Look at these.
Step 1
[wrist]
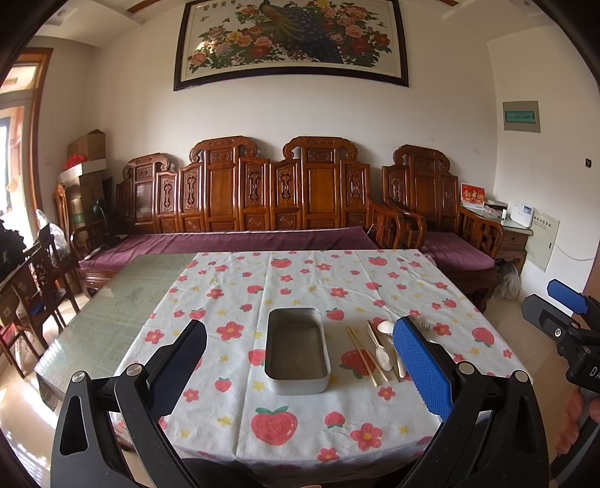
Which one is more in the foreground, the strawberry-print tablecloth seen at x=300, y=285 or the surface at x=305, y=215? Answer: The strawberry-print tablecloth seen at x=300, y=285
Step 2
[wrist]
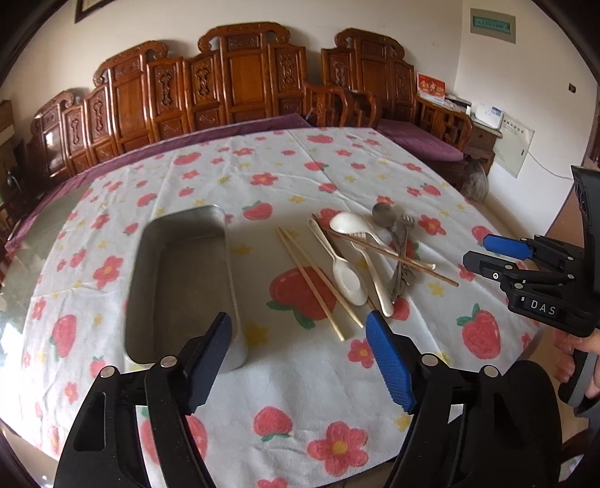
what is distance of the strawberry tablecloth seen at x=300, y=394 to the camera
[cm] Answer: Around 19.0 cm
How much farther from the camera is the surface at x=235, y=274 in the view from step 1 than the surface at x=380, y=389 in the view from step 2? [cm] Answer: 60.4 cm
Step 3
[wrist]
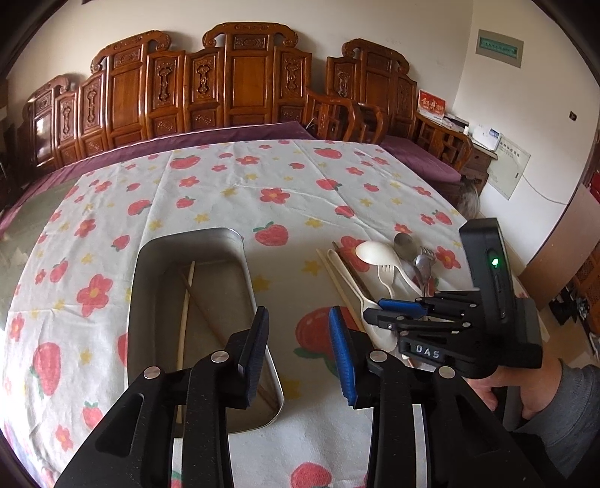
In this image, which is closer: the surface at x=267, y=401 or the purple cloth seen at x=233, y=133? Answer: The surface at x=267, y=401
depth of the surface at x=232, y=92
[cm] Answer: Around 96.4 cm
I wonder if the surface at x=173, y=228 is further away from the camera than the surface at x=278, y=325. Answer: Yes
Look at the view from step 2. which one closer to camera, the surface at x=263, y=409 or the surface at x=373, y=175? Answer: The surface at x=263, y=409
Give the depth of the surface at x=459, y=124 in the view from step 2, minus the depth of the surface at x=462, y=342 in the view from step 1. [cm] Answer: 51.0 cm
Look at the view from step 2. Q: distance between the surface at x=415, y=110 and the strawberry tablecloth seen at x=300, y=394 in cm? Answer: Around 175.3 cm
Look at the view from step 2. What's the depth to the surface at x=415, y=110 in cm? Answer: Around 123.5 cm
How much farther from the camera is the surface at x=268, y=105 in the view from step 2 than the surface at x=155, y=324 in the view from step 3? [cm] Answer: 88.9 cm
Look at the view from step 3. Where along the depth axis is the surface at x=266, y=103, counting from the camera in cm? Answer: Around 105.0 cm
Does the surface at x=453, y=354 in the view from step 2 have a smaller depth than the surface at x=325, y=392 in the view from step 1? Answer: Yes
